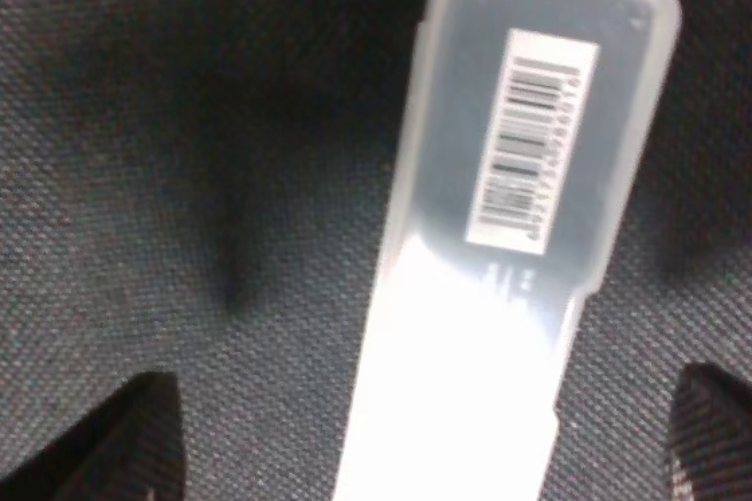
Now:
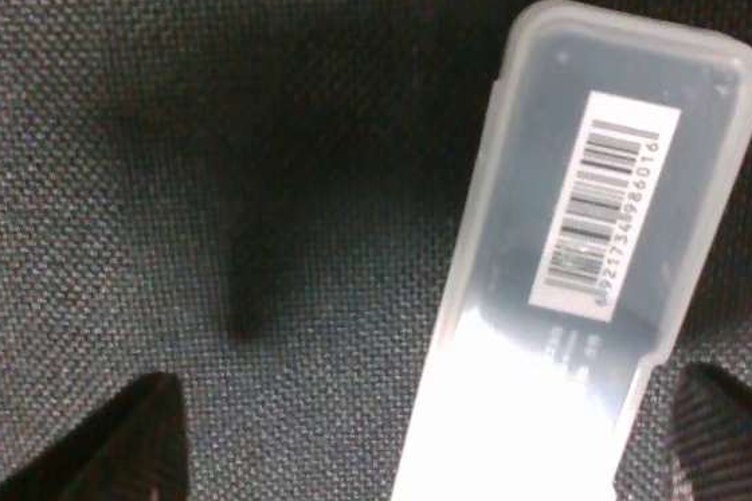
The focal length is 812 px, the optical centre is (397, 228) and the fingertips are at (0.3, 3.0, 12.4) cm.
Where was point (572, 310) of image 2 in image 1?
[507, 246]
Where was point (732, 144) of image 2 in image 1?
[649, 76]
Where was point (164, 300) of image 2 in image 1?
[107, 257]
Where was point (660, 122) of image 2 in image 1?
[579, 58]
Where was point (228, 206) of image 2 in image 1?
[164, 160]
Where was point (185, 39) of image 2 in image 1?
out of view
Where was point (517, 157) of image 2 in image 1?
[445, 98]
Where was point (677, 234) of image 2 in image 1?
[601, 167]
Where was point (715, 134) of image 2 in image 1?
[632, 67]
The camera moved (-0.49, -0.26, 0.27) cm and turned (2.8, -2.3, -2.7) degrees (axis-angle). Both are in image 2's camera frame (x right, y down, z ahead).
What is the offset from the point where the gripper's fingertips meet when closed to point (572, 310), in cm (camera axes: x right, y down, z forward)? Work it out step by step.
Match in image 1: (507, 246)
Lens distortion: small
Without the rotation = (507, 246) rotated by (-2.8, 2.3, 2.7) degrees = (539, 292)
Shift in x = 539 − 572 = -33 px
Pixels from centre = 539 − 397 = 142 px
Depth = (focal length × move right − pixels from centre × move ahead) / shift = (812 × (-0.49) − 142 × 0.27) / (-33) = (-397.88 − 38.34) / (-33) = -436.22 / (-33) = 13.2 cm
Right of the camera = (x − centre x) × depth / focal length = (572 − 397) × 13.2 / 812 = 2.8 cm
Down from the camera = (y − centre y) × depth / focal length = (310 − 228) × 13.2 / 812 = 1.3 cm
Offset = (right, down, depth) − fingertips = (2.8, 1.3, 13.2) − (0.3, 3.0, 12.4) = (2.5, -1.7, 0.8) cm
Between the fingers? maybe
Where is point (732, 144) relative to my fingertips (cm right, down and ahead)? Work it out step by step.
Match in image 1: (649, 76)
Lens distortion: small
Without the rotation = (649, 76) rotated by (-2.8, 2.3, 2.7) degrees = (689, 128)
Shift in x = 689 − 732 = -43 px
Pixels from centre = 689 − 397 = 292 px
Depth = (focal length × move right − pixels from centre × move ahead) / shift = (812 × (-0.49) − 292 × 0.27) / (-43) = (-397.88 − 78.84) / (-43) = -476.72 / (-43) = 11.1 cm
Right of the camera = (x − centre x) × depth / focal length = (732 − 397) × 11.1 / 812 = 4.6 cm
Down from the camera = (y − centre y) × depth / focal length = (144 − 228) × 11.1 / 812 = -1.1 cm
Offset = (right, down, depth) − fingertips = (4.6, -1.1, 11.1) − (0.3, 3.0, 12.4) = (4.3, -4.1, -1.3) cm
Between the fingers? no
